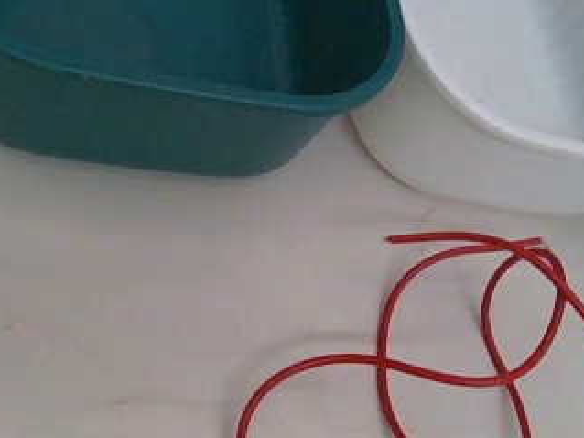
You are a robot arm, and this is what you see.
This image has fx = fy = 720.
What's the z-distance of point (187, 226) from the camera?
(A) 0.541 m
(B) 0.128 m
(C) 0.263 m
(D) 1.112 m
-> (C)
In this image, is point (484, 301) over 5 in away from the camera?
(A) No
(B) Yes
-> (B)
